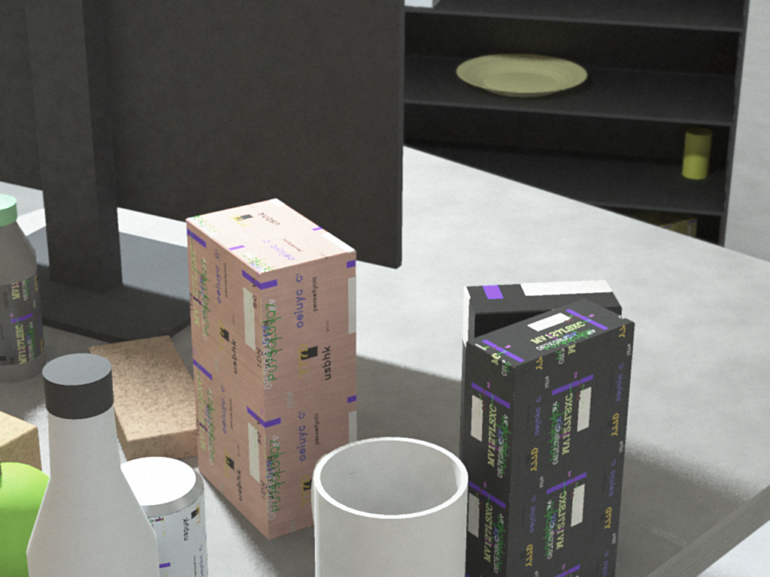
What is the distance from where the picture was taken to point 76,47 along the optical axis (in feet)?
3.95

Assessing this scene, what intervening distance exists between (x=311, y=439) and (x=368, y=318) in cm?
30.9

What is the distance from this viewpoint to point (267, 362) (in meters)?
0.93

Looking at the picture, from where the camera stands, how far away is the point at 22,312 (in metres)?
1.15

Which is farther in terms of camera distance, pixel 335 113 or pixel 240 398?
pixel 335 113

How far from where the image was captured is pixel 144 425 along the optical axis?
107.3 cm

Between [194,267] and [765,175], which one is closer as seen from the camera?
[194,267]

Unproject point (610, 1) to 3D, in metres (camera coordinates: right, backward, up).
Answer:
(0.385, -2.697, 0.490)

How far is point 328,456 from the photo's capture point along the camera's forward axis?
86.5 centimetres

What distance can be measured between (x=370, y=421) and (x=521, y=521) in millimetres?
268

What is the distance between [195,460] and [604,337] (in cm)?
33.8

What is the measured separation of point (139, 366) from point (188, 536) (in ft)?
1.23

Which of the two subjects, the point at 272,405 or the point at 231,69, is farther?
the point at 231,69

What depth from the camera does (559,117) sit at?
2.93m

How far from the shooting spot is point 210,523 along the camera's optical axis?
1.00 m

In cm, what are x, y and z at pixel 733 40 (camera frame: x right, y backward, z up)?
(61.7, -280.7, 44.0)

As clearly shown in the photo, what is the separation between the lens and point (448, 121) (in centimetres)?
298.2
